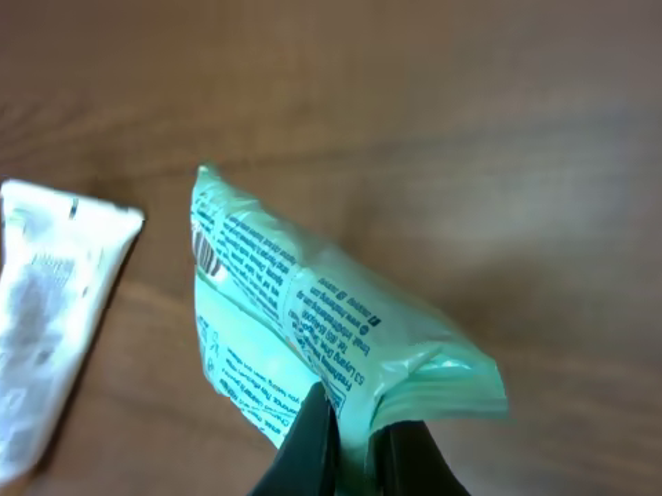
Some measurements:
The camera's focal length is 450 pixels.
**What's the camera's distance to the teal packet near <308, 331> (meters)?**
0.091m, roughly.

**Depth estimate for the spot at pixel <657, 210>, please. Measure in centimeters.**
Close to 19.6cm.

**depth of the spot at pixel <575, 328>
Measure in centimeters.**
I'd say 20.5cm.

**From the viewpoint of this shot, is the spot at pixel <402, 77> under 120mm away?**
No.

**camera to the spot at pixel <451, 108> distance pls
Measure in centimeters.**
Around 23.4cm.

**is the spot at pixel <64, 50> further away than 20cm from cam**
Yes.

